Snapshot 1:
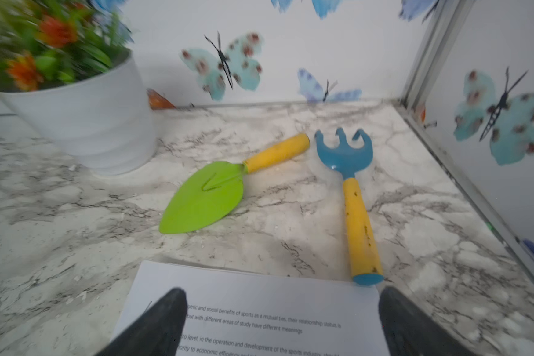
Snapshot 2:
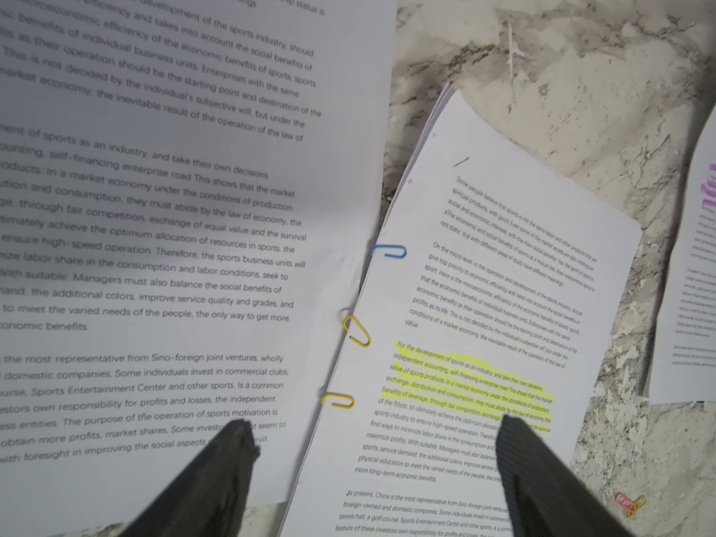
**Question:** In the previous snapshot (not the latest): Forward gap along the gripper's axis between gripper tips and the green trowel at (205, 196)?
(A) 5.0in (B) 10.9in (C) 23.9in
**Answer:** A

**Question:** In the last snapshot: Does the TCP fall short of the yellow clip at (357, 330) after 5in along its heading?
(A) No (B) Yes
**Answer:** A

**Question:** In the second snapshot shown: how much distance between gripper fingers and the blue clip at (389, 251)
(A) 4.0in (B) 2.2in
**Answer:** A

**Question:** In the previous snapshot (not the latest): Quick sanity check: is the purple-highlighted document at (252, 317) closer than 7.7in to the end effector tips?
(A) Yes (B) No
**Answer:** A

